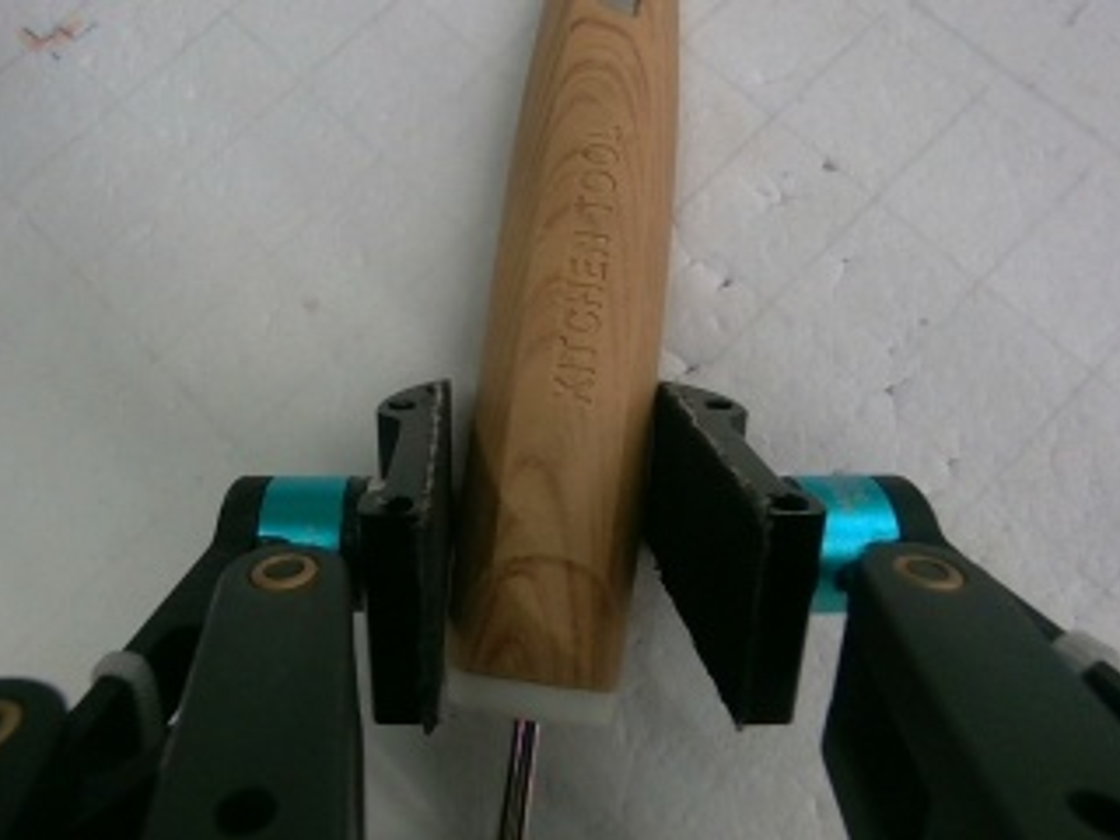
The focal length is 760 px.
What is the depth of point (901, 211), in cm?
11.5
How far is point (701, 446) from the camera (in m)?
0.08
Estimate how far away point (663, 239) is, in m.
0.10
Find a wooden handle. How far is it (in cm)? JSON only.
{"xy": [551, 505], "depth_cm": 9.2}
